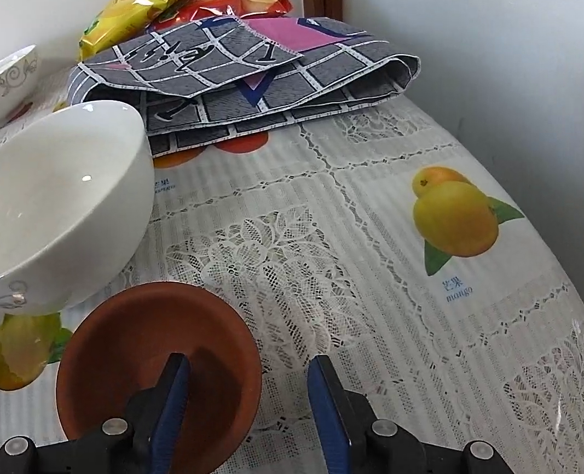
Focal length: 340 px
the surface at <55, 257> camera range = 9.2 cm.
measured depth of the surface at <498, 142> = 31.2 cm.
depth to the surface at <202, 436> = 8.6 cm.
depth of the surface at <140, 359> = 10.8 cm.
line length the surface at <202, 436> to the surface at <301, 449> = 3.9 cm.
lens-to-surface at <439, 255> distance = 15.7 cm.
